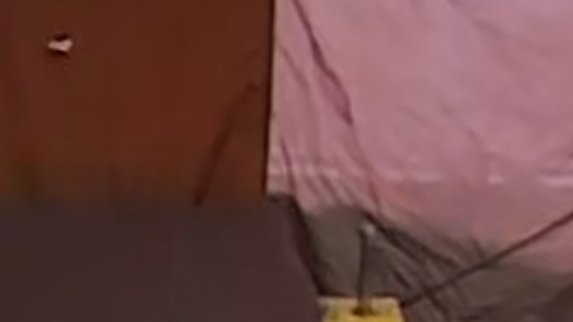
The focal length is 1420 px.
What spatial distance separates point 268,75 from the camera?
1.62 m

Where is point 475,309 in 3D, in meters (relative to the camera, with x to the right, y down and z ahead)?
(0.209, 0.166, 1.615)

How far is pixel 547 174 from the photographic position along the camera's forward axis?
1728 millimetres

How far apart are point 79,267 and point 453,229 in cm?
65.5

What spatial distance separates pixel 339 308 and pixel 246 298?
0.08m

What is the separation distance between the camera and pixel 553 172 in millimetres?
1729

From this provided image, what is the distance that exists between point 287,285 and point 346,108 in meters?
0.45

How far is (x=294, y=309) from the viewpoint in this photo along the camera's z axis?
4.185 ft

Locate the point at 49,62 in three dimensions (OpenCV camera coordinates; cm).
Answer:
(-25.8, -10.8, 153.3)

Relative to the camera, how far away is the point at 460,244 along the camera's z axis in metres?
1.71

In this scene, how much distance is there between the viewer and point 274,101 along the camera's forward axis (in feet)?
5.42

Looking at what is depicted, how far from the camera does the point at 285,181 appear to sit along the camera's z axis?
1.68m

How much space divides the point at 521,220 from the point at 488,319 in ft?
0.59

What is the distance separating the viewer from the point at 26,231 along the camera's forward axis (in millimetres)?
1178

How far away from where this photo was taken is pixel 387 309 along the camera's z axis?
1.23m

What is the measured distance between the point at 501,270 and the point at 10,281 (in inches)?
23.93

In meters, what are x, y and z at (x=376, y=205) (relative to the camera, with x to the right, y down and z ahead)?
(0.105, 0.052, 1.684)
